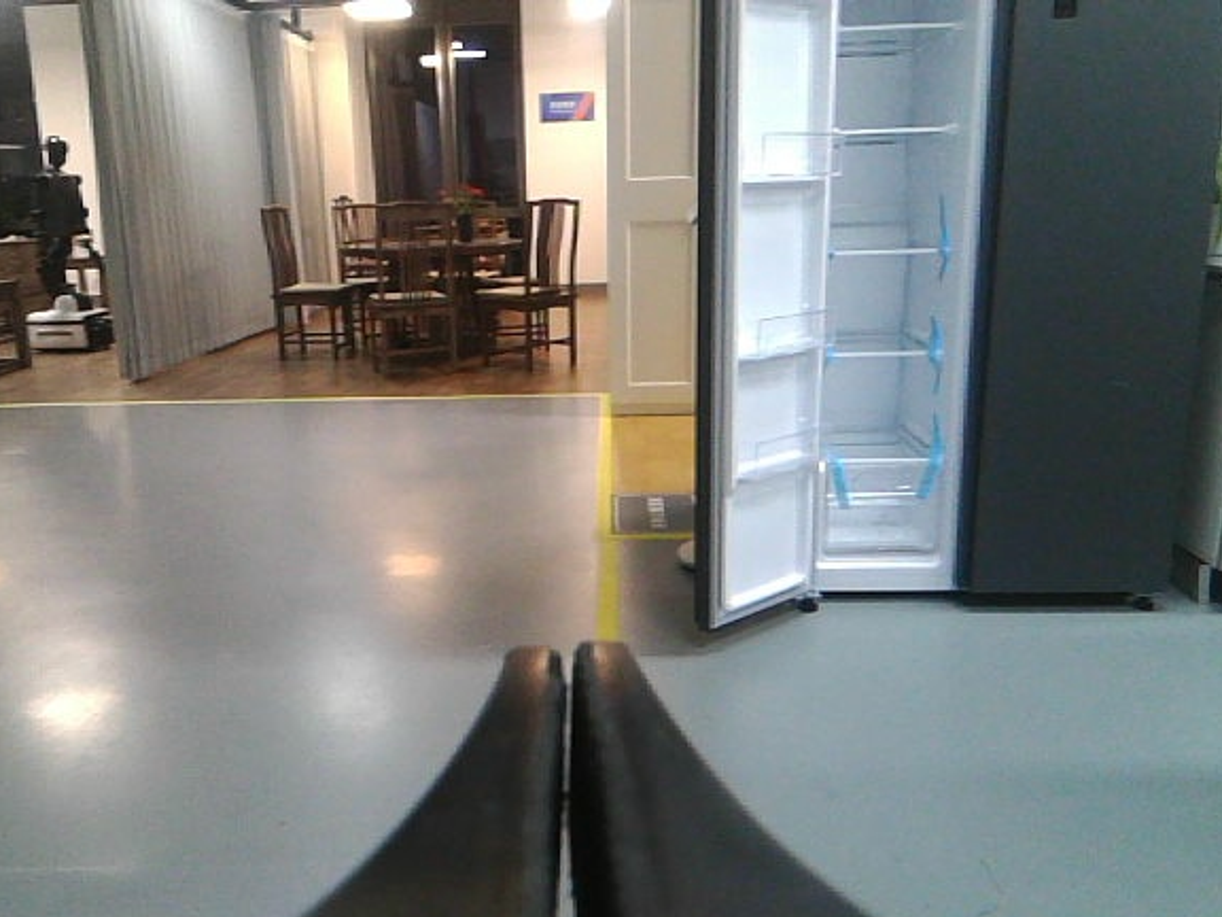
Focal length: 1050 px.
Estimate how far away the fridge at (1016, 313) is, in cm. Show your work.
True span ≈ 114.9 cm
Endpoints: (700, 312), (1198, 315)
Apparent span = sqrt((1198 - 700)^2 + (315 - 312)^2) = 498 px
Depth = focal length * true span / apparent span = 1050 * 114.9 / 498 = 242.3 cm
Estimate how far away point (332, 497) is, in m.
3.765
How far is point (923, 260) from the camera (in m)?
2.740
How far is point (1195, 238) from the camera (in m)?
2.336
